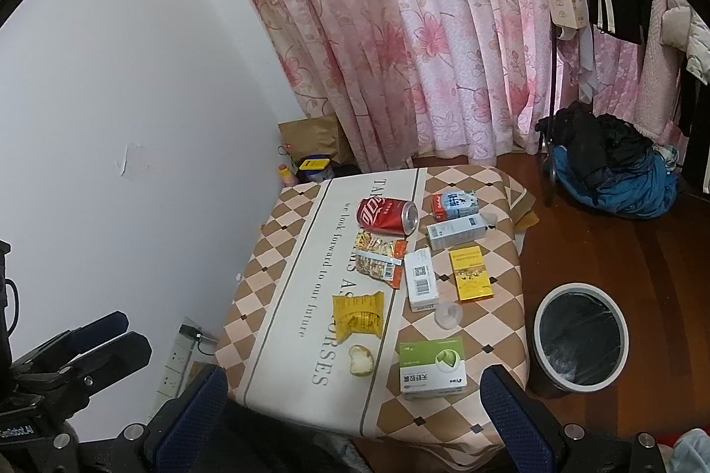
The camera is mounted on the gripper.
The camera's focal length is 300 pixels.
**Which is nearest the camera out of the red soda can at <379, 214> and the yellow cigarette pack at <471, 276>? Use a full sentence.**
Of the red soda can at <379, 214> and the yellow cigarette pack at <471, 276>, the camera is closer to the yellow cigarette pack.

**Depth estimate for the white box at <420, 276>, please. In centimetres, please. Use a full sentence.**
The white box at <420, 276> has a depth from the camera of 46.8 centimetres.

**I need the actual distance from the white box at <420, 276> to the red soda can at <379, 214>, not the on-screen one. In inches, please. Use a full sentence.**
The straight-line distance between the white box at <420, 276> and the red soda can at <379, 214> is 6.2 inches.

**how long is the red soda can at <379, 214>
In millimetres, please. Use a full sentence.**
End to end, the red soda can at <379, 214> spans about 117 millimetres.

